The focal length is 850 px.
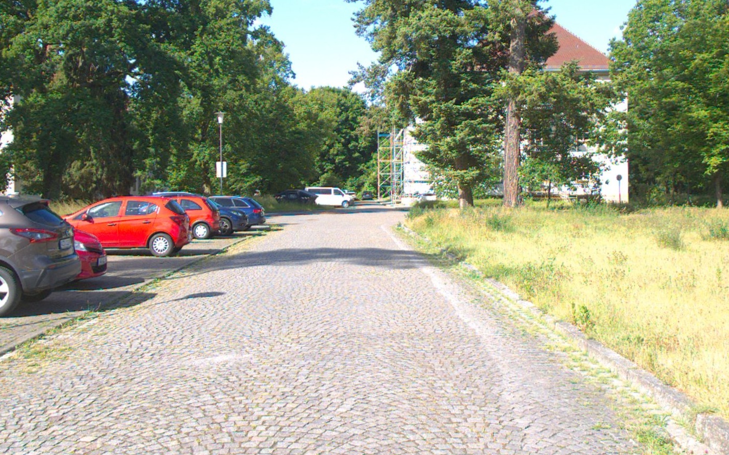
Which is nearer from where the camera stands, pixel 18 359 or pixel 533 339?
pixel 18 359

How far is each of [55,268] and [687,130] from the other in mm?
42109

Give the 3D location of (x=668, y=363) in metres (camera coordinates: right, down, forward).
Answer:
(2.56, 1.09, 7.18)

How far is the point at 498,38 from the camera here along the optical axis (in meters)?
46.5

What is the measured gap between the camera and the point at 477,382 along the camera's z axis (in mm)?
7161

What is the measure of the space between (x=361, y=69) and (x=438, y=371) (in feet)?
139

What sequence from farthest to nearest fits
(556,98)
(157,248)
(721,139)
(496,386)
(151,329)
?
(721,139), (556,98), (157,248), (151,329), (496,386)

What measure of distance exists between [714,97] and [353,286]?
135 feet

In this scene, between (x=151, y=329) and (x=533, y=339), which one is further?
(x=151, y=329)

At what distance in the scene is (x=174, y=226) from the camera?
2197 centimetres

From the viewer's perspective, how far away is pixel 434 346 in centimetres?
895

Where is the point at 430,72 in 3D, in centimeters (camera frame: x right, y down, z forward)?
(349, -785, 4504)

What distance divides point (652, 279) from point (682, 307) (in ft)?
12.5

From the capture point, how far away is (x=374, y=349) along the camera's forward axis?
856 centimetres

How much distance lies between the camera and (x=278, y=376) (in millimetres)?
7432

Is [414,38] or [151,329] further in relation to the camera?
[414,38]

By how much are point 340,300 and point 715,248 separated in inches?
489

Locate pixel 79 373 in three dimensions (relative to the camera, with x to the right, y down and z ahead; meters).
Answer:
(-2.58, 1.27, 7.84)

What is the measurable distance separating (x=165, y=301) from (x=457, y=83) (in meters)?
32.7

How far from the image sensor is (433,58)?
45698mm

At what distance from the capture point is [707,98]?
5163 centimetres

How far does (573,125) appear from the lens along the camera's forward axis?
45123 mm

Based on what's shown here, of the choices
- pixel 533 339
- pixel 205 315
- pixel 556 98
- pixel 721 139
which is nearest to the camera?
pixel 533 339
